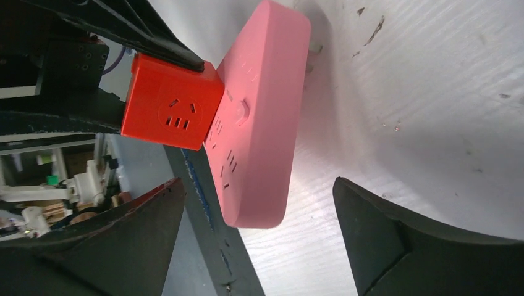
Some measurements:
**Question:** Would moving the gripper to the right take it away from the red cube socket? Yes or no?
**Answer:** yes

**Question:** Does a forward translation of 31mm leave the gripper's fingertips short of the point level with the pink power strip? Yes or no?
**Answer:** no

**Question:** Advancing 200mm: do the gripper fingertips stop short of the red cube socket? Yes or no?
**Answer:** no

